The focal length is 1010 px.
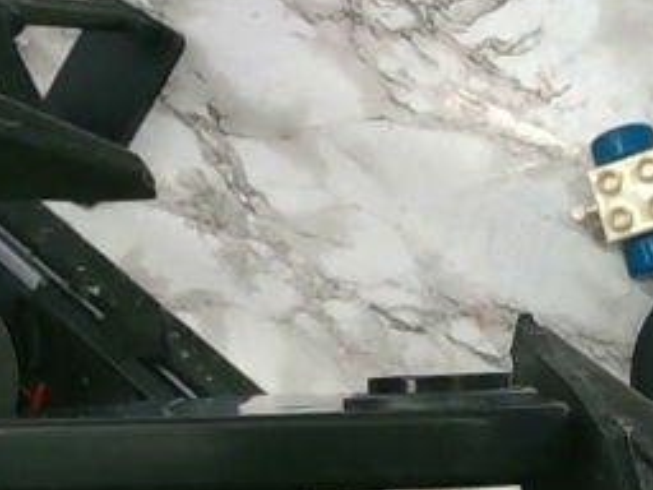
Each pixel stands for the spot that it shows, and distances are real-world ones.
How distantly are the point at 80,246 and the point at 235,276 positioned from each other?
11.0cm

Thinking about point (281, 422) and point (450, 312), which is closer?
point (281, 422)

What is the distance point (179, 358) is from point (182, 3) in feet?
0.658

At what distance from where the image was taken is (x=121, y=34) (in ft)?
1.872

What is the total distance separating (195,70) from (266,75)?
48 millimetres

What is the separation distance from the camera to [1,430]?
0.100 meters

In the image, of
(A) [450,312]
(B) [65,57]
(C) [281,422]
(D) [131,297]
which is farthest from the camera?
(B) [65,57]

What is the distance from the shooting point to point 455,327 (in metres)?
0.459

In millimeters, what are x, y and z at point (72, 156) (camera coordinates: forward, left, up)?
(191, 49, 17)

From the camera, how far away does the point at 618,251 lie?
430 millimetres

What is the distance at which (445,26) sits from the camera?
19.17 inches

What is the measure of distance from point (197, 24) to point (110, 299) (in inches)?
6.35

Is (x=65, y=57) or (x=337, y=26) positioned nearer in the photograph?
(x=337, y=26)

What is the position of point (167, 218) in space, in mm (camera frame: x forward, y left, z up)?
(545, 87, 15)

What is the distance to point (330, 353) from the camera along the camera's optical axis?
1.593ft

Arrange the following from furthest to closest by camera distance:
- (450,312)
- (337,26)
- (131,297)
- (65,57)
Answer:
1. (65,57)
2. (131,297)
3. (337,26)
4. (450,312)

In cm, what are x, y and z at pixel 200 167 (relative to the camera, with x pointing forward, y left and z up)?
(54.0, 6.9, 4.2)

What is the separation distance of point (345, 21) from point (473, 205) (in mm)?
123

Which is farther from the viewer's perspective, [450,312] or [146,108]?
[146,108]

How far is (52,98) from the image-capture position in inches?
23.25

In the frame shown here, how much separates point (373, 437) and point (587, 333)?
0.351 meters

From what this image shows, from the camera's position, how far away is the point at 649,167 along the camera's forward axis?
1.324ft

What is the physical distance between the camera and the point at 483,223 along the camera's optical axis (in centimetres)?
46.1
